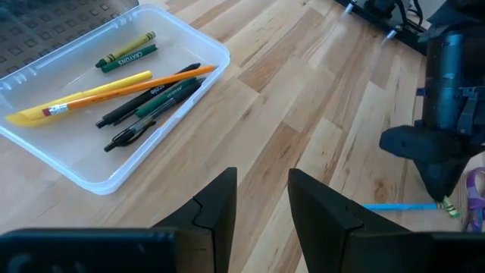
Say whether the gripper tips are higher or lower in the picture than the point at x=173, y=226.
higher
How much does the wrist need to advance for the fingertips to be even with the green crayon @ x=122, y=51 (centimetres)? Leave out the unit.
21.9
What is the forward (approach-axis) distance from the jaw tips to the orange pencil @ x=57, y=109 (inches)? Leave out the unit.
5.1
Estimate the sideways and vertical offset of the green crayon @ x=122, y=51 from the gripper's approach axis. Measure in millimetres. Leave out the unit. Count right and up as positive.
[-160, 53]
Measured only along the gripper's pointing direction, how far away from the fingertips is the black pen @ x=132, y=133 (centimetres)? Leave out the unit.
13.9
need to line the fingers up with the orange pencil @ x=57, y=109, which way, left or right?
left
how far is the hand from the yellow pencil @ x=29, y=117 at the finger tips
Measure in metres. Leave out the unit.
0.242
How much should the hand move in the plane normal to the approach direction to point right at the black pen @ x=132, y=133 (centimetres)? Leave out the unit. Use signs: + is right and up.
[-12.4, -2.4]
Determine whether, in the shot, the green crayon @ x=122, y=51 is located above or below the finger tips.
above
